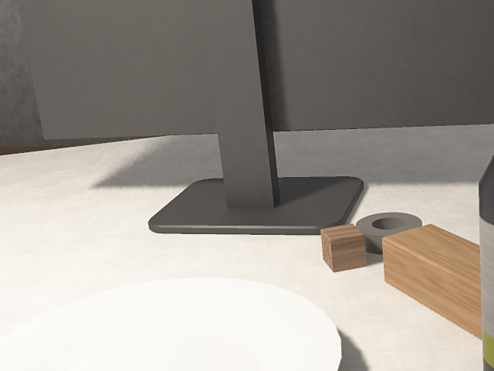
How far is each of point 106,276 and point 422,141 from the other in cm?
53.0

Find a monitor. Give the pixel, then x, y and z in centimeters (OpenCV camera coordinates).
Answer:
(257,88), at (1.1, -10.1, 80.4)

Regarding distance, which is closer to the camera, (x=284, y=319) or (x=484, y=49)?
(x=284, y=319)

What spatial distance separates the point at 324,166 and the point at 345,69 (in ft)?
0.77

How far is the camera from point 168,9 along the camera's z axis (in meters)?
0.83

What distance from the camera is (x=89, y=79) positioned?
2.926ft

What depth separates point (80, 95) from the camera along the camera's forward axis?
90.2 centimetres

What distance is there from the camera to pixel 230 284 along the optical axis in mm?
633

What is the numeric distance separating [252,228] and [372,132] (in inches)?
16.52

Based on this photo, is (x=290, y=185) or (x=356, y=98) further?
(x=290, y=185)

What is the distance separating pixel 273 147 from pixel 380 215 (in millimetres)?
150

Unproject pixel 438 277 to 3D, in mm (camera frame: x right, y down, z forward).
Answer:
(144, 69, 578)

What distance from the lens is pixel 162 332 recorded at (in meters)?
0.60

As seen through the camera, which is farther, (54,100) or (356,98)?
(54,100)

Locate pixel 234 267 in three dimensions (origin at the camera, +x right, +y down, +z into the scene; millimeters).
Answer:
(-12, 77, 725)

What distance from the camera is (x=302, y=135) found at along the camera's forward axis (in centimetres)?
118.4

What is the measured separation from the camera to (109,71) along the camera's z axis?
0.88 meters

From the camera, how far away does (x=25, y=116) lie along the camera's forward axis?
487.9 cm
